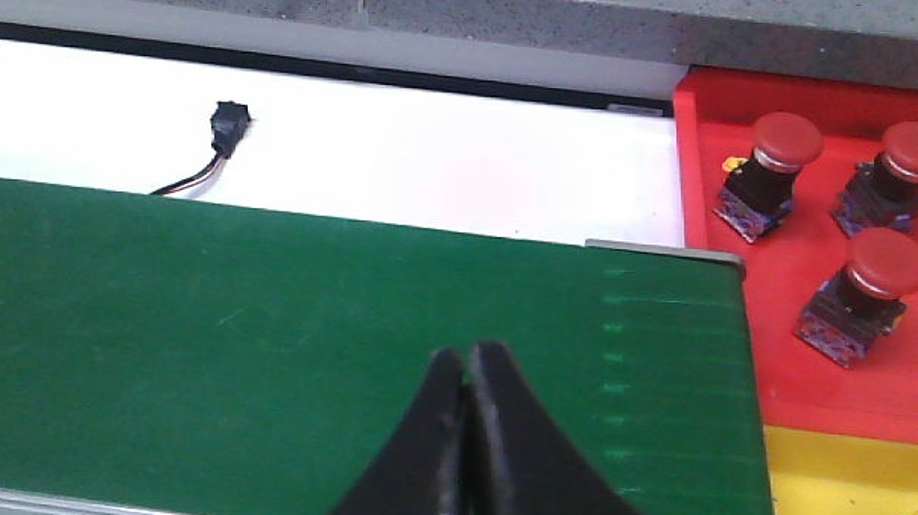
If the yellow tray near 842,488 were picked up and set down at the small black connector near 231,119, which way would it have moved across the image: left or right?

left

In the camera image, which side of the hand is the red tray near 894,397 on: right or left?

right

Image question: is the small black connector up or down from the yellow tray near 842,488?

up

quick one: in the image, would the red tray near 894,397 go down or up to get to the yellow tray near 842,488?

down

